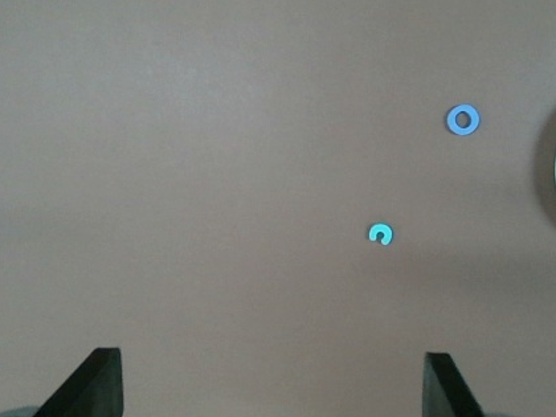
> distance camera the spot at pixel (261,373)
24.6 in.
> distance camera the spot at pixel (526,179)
21.7 in.
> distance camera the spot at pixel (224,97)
22.7 in.
